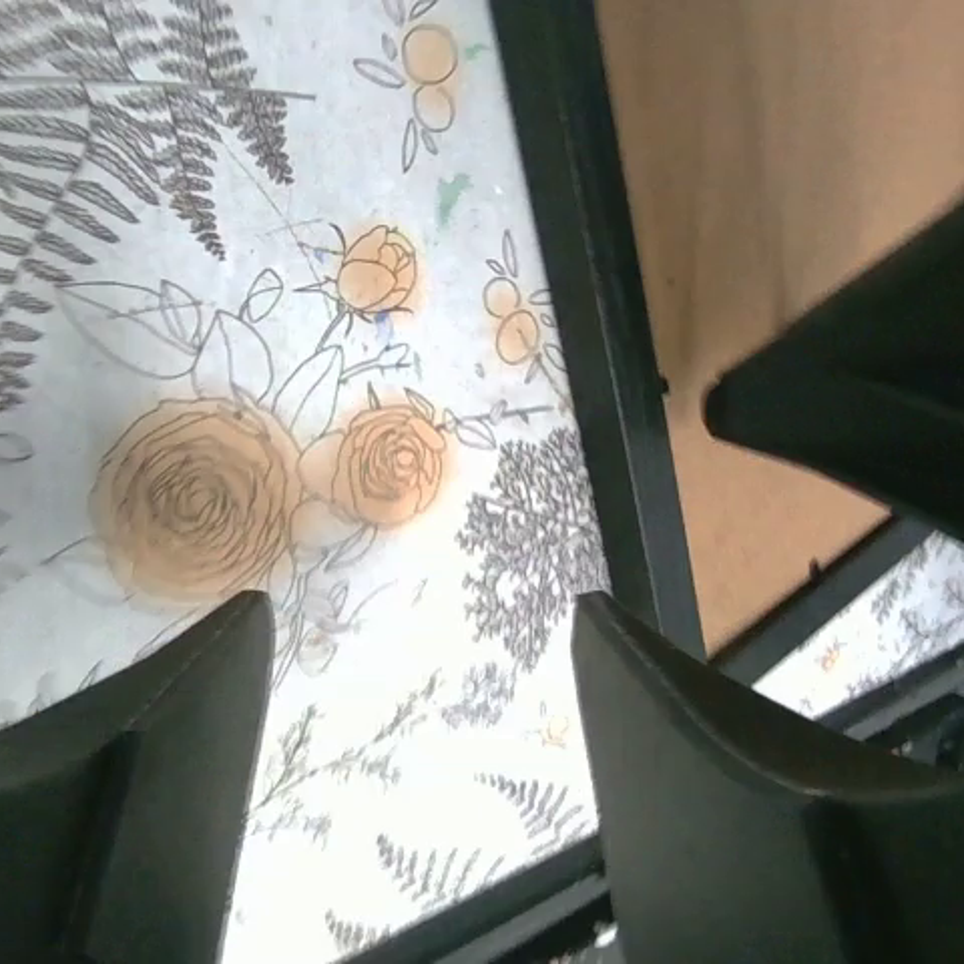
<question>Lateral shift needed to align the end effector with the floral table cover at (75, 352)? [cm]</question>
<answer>5.8 centimeters to the left.</answer>
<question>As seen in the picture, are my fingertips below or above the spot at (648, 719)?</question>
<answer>Above.</answer>
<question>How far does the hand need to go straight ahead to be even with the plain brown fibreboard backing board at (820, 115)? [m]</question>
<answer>0.141 meters.</answer>
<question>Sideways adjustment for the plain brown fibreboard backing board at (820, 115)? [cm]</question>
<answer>10.3 centimeters to the right.</answer>
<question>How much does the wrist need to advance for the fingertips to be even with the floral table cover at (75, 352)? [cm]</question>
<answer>2.8 centimeters.</answer>
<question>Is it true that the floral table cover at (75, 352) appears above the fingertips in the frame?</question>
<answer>Yes.</answer>
